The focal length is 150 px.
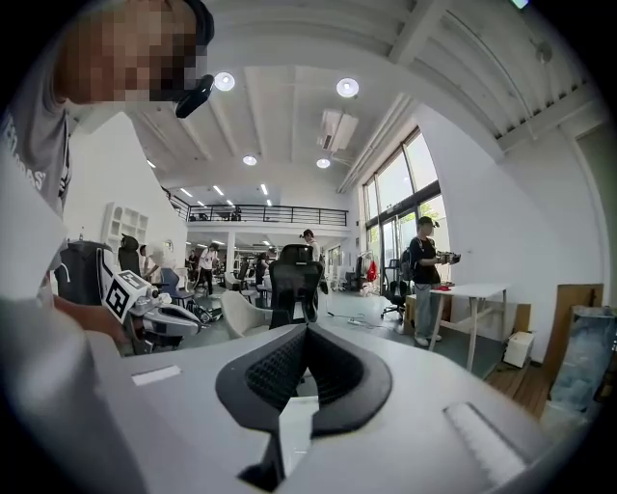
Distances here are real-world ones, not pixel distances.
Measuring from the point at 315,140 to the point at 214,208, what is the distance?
574.0 centimetres

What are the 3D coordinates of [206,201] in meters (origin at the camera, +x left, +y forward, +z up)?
(5.979, 7.326, 2.878)

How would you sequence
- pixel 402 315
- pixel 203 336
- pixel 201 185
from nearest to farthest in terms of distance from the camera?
pixel 203 336
pixel 402 315
pixel 201 185

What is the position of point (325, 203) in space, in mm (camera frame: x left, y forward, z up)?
(-803, 6603, 2196)

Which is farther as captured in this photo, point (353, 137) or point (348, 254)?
point (348, 254)

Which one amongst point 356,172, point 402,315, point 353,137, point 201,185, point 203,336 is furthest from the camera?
point 201,185

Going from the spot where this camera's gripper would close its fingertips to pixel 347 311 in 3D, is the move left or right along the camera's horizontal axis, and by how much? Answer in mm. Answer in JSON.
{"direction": "right", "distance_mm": 872}

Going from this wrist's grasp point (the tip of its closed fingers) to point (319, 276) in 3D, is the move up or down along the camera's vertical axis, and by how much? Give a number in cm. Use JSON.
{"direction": "down", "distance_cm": 20.5}

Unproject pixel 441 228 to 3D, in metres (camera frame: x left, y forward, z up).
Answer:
(-2.770, 2.394, 0.454)

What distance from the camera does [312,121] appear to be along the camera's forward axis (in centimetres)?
417.0

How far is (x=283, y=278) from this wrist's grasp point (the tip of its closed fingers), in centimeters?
118.3

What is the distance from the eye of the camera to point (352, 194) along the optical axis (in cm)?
620.0

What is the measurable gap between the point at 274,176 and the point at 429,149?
6096 millimetres

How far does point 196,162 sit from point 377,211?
8.712m

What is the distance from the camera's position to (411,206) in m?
3.228

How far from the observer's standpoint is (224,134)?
4.430 m

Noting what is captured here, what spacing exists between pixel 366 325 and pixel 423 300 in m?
1.066

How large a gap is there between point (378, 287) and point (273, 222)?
4809mm

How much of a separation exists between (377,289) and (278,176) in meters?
6.423

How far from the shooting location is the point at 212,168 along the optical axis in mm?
5834

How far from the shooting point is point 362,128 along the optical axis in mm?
3988

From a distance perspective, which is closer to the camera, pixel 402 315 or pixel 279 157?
pixel 402 315

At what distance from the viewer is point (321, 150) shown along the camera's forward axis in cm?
552.7

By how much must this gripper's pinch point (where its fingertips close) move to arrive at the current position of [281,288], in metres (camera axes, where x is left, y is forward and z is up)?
(0.237, 1.161, -0.289)

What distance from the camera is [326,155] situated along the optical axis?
5.828 meters

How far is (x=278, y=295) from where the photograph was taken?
4.181ft

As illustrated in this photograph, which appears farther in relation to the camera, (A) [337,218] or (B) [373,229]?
(A) [337,218]
